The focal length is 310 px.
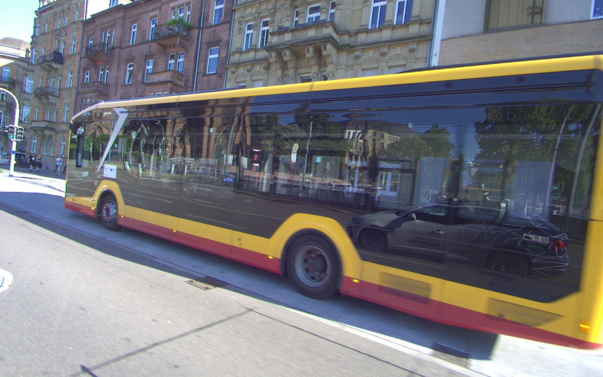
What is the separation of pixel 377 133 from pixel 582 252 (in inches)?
95.8

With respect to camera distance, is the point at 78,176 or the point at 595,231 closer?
the point at 595,231

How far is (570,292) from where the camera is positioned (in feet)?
9.94

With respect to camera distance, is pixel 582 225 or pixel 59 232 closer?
pixel 582 225

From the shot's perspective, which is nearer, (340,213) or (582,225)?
(582,225)

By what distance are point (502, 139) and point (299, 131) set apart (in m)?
2.76

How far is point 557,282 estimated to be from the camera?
10.1 ft

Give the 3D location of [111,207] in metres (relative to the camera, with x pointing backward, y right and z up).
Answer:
(-7.73, -4.78, -0.26)

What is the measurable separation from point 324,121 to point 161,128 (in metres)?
4.07

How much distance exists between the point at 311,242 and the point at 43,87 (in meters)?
47.4

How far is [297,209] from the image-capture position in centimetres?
477

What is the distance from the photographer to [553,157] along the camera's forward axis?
4.73 m

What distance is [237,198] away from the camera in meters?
5.48

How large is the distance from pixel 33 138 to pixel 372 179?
162 ft

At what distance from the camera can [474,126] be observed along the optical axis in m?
3.58

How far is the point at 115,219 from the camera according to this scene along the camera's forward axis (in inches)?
302

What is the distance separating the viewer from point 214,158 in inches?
367

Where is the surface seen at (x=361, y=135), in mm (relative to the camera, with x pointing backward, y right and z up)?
(-4421, 841, 840)

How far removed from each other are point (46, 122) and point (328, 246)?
42379 mm

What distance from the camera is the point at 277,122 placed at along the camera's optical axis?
5022 millimetres

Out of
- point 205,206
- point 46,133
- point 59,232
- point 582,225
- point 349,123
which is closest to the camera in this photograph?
point 582,225

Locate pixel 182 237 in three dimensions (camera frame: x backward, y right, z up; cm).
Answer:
(-617, -239, -77)

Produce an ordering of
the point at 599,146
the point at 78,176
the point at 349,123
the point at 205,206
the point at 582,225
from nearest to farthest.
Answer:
1. the point at 599,146
2. the point at 582,225
3. the point at 349,123
4. the point at 205,206
5. the point at 78,176
